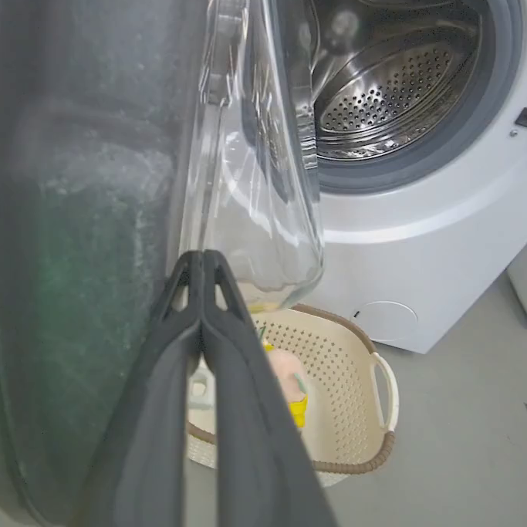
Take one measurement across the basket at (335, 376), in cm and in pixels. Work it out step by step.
True span: about 23.7 cm
Endpoints: (307, 306), (373, 470)
Span in the image = sqrt((373 - 307)^2 + (470 - 306)^2) = 177 px
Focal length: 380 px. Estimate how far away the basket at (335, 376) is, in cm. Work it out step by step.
Depth = focal length * true span / span in the image = 380 * 23.7 / 177 = 50.9 cm
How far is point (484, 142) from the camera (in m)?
0.473
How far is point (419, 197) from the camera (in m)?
0.538
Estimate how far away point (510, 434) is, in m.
0.638
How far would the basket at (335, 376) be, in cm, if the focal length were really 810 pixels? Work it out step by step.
Depth = focal length * true span / span in the image = 810 * 23.7 / 177 = 108.5 cm
